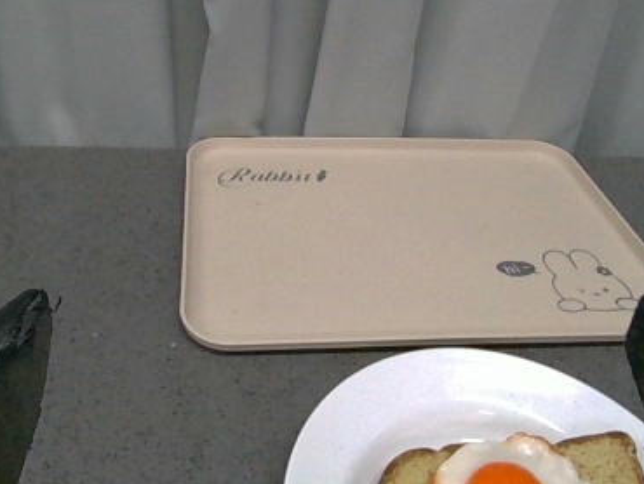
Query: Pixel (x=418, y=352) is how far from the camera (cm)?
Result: 43.4 centimeters
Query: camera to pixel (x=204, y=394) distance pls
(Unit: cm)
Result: 43.3 centimeters
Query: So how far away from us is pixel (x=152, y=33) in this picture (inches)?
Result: 23.2 inches
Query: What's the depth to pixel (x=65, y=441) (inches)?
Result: 15.5 inches
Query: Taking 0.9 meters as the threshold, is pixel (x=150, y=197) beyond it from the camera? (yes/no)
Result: no
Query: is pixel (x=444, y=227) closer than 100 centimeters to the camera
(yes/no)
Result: yes
